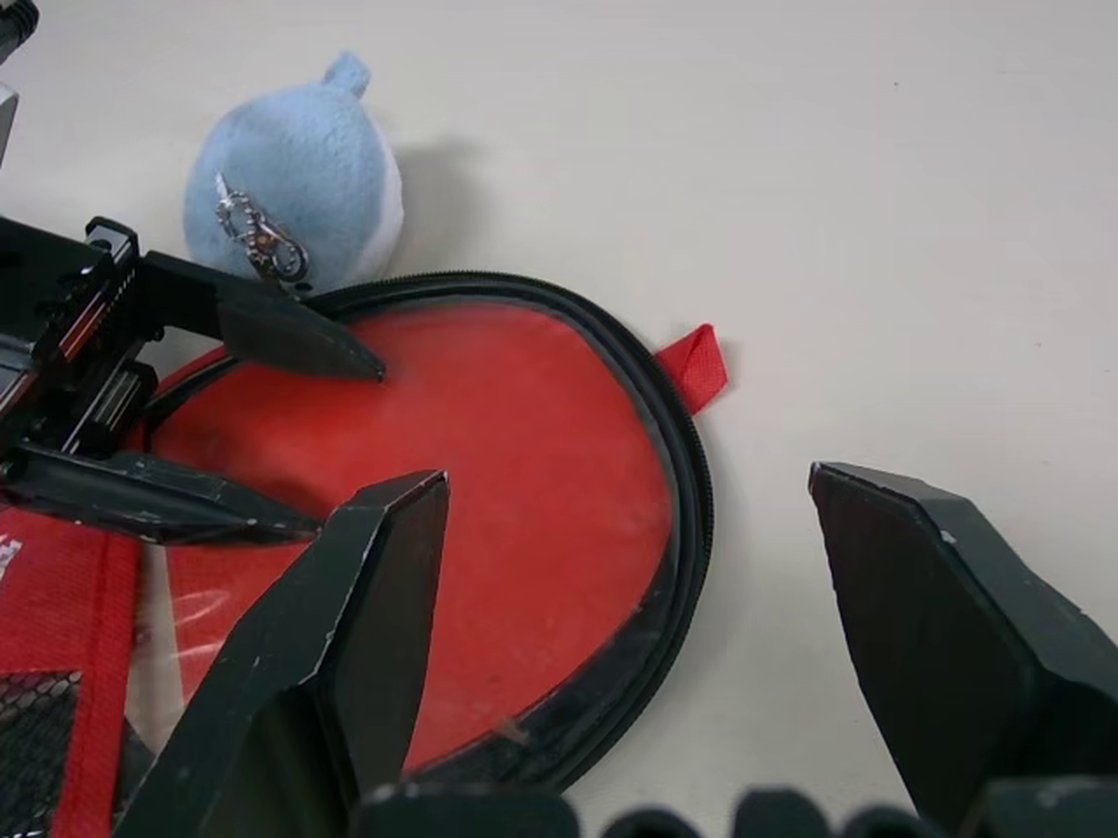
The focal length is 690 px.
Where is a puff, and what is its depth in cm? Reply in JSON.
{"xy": [299, 171], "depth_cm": 21.1}
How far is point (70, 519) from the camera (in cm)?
16.0
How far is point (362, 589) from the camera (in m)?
0.068
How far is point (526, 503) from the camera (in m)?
0.186
